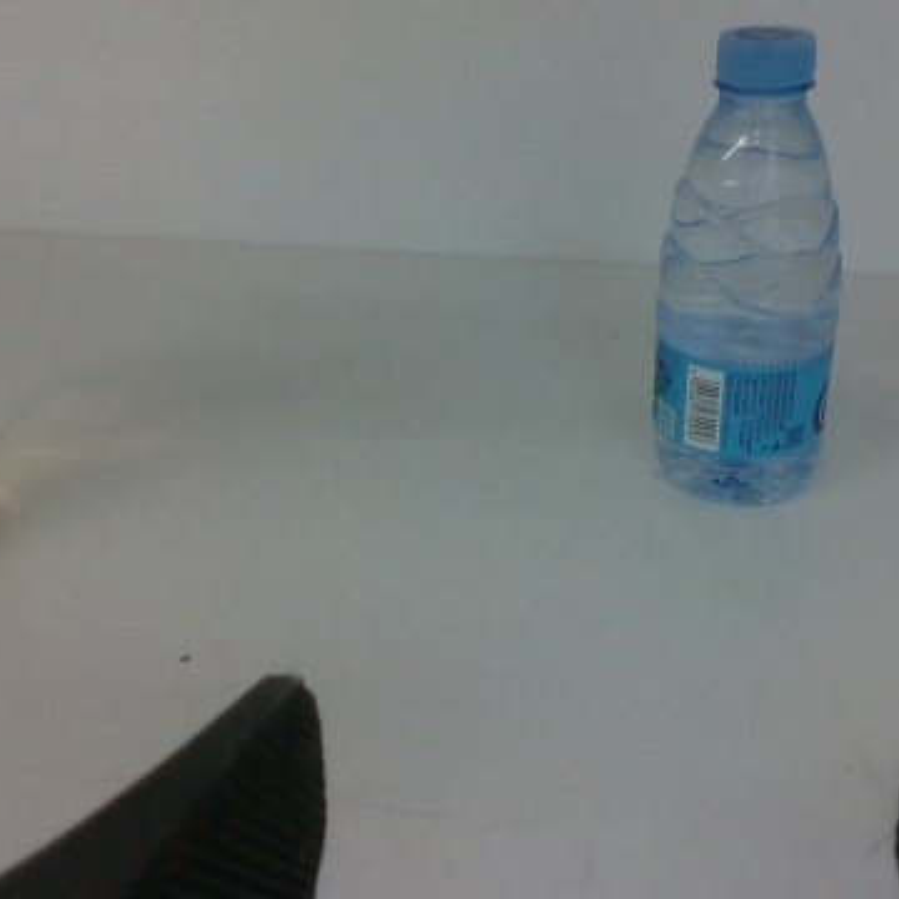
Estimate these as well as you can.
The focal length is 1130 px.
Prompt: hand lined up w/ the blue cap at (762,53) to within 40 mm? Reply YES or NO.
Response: NO

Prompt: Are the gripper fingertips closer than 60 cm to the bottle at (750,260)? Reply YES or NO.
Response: YES

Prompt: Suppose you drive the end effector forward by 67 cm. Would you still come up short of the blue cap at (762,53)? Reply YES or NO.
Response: NO

